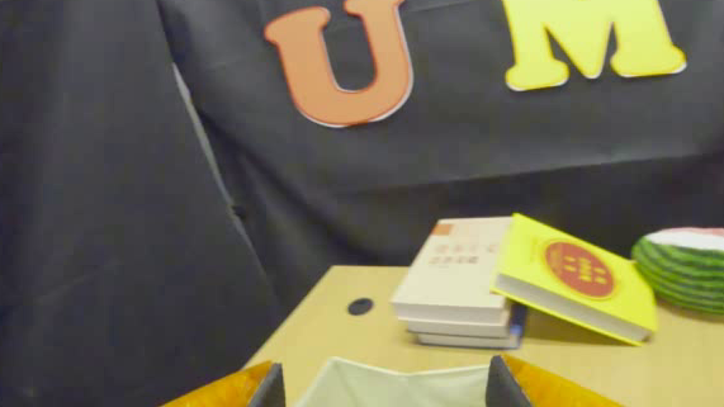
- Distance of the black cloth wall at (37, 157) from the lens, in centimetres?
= 68.7
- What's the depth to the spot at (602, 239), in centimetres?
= 75.9
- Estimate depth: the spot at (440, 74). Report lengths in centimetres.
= 76.7
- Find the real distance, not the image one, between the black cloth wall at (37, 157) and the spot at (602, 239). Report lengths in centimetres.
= 121.6
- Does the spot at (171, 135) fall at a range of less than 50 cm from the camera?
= no
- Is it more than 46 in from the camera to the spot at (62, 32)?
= no
